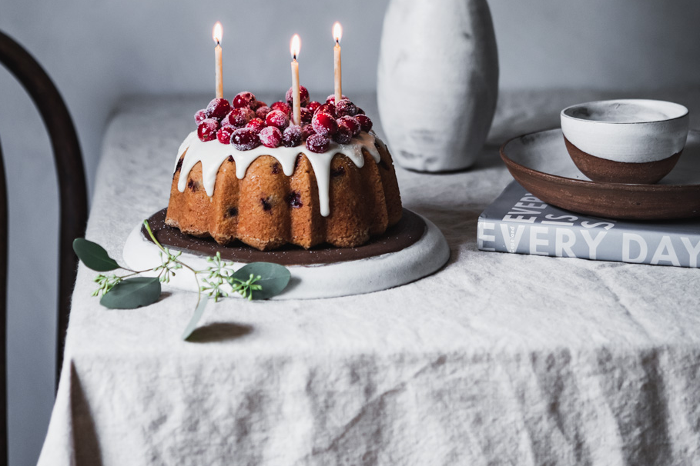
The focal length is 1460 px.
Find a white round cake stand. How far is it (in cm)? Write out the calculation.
Pixel: (317, 273)
Endpoints: (123, 261), (440, 267)
Span in the image = sqrt((440 - 123)**2 + (267 - 261)**2) = 317 px
Real span ~ 29.4 cm
Distance from the camera = focal length * real span / span in the image = 1460 * 29.4 / 317 = 135.4 cm
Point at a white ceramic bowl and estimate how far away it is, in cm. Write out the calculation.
Pixel: (627, 130)
Endpoints: (562, 127), (688, 131)
Span in the image = sqrt((688 - 562)**2 + (131 - 127)**2) = 126 px
Real span ~ 12.5 cm
Distance from the camera = focal length * real span / span in the image = 1460 * 12.5 / 126 = 144.8 cm
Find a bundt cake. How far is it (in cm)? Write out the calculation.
Pixel: (284, 174)
Endpoints: (174, 172), (396, 179)
Span in the image = sqrt((396 - 174)**2 + (179 - 172)**2) = 222 px
Real span ~ 20.9 cm
Distance from the camera = focal length * real span / span in the image = 1460 * 20.9 / 222 = 137.5 cm
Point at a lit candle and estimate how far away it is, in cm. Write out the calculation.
Pixel: (295, 78)
Endpoints: (293, 35), (296, 124)
Span in the image = sqrt((296 - 293)**2 + (124 - 35)**2) = 89 px
Real span ~ 8.6 cm
Distance from the camera = focal length * real span / span in the image = 1460 * 8.6 / 89 = 141.1 cm
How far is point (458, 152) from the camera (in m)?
1.760
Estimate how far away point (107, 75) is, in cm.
222.3
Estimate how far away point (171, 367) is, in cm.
122.4
